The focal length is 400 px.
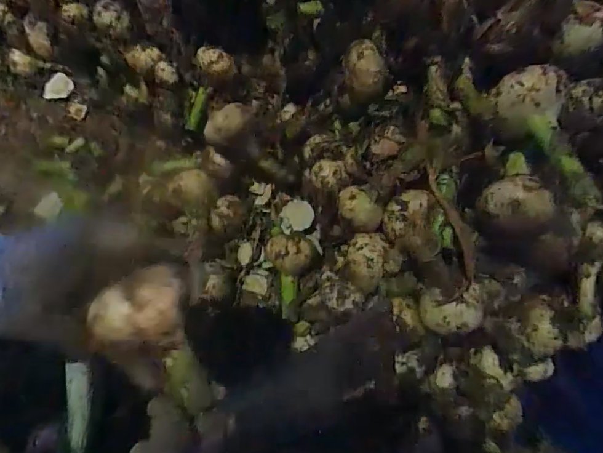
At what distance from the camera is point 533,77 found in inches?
11.26

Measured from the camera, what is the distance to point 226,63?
0.46 m

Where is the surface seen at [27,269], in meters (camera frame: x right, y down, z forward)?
(-0.173, 0.027, 0.250)

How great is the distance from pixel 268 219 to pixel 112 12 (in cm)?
29.8

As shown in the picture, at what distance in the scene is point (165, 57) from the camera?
18.92 inches

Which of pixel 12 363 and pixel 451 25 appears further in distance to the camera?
pixel 12 363

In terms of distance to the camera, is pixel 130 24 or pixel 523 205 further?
pixel 130 24

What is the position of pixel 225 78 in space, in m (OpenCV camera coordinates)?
(-0.091, -0.177, 0.472)

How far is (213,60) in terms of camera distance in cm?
46.0

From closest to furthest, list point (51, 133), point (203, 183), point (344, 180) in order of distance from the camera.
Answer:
point (344, 180) → point (203, 183) → point (51, 133)

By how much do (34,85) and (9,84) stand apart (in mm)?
38

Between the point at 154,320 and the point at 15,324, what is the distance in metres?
0.10

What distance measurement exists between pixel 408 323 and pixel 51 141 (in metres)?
0.52

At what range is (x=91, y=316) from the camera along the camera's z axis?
8.98 inches

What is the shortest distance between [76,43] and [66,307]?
46.6cm

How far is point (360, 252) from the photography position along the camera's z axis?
381 mm

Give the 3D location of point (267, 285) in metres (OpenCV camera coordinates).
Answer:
(-0.040, 0.071, 0.476)

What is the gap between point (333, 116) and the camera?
42.9 cm

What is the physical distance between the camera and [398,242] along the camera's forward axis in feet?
1.22

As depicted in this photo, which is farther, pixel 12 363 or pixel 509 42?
pixel 12 363

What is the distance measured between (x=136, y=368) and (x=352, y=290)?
260 millimetres

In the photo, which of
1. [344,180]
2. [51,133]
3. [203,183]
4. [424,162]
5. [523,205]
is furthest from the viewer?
[51,133]

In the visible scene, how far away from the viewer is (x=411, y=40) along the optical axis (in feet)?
1.11
